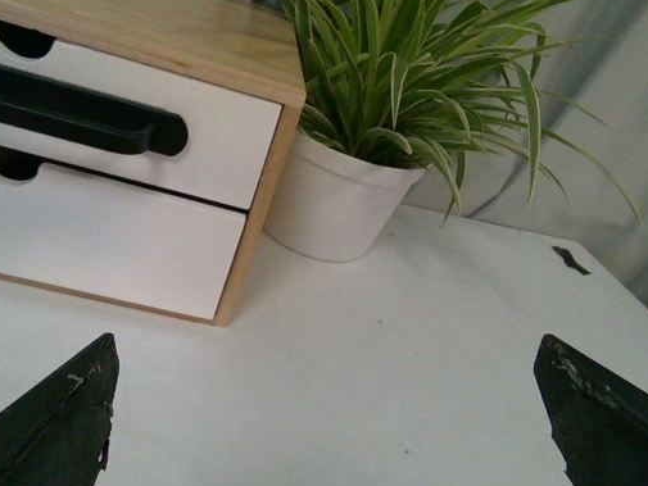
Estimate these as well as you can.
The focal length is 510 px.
Fingertips: closer than 20 inches to the white pot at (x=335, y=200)? Write 1 for yes and 0 for no. 1
How far must the jaws travel forward to reach the level of the plant (inches)? 13.9
how much do we shift the wrist sideways to center the fingers on the plant
[inches] Positive means left. -4.4
